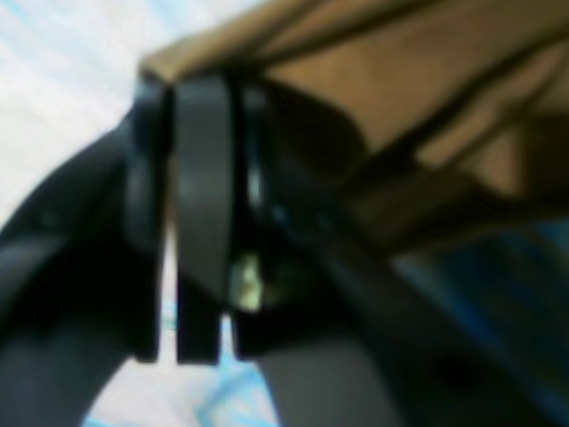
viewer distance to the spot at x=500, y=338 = 28.2 cm
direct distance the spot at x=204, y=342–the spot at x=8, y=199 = 29.0 cm
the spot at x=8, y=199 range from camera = 35.1 cm
